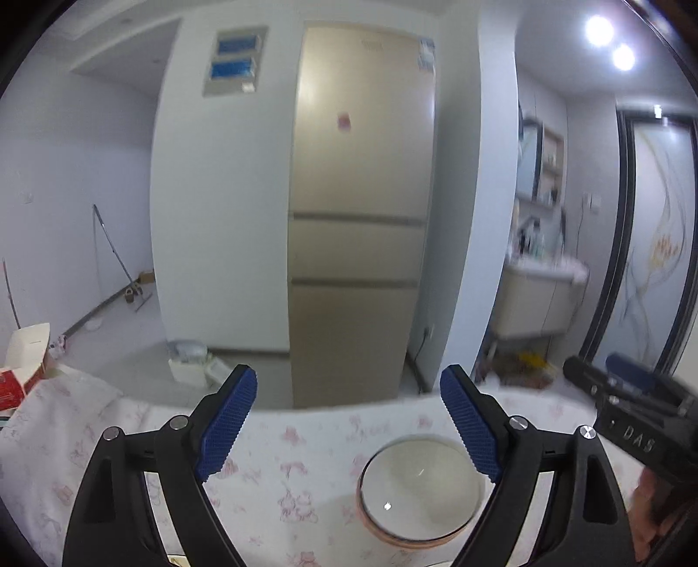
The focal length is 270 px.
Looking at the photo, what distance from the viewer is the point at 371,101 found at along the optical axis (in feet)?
2.521

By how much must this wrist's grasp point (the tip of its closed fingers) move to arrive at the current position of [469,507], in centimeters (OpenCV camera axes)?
(11.3, 16.4, 4.1)

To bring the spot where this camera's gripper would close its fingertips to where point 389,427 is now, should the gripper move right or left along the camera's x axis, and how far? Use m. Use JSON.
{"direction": "right", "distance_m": 0.062}

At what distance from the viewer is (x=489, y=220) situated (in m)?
1.059

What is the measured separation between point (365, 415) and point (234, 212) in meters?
1.293

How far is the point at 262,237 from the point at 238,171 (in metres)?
0.391

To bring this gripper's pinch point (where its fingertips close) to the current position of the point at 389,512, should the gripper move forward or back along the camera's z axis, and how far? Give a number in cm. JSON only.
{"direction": "forward", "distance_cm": 4.7}

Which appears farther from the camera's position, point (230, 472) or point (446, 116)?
point (446, 116)

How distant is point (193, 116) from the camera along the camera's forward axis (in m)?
1.059

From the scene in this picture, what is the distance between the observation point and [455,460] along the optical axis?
21.7 cm

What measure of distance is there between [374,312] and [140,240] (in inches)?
119.41

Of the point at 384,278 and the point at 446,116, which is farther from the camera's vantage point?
the point at 446,116

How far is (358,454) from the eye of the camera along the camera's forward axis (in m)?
0.317

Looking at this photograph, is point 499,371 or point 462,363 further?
point 499,371

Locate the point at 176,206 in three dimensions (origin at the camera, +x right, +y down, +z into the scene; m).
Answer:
(-0.985, -0.500, 1.242)

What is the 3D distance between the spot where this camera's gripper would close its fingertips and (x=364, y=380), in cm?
112.3

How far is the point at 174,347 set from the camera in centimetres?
127.1

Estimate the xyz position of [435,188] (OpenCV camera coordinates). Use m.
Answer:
(0.497, -0.611, 1.402)

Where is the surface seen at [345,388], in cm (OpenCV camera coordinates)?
(-1.6, 43.7, 119.3)

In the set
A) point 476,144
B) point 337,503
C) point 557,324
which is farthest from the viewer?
point 557,324

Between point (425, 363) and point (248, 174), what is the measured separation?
145.2 cm

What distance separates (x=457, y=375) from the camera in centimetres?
10.1

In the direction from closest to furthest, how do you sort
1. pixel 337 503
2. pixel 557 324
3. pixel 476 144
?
pixel 337 503, pixel 476 144, pixel 557 324

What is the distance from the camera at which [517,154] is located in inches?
37.29

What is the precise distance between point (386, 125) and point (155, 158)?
4.258 feet

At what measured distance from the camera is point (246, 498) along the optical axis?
0.230m

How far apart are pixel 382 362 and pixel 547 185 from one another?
1726 mm
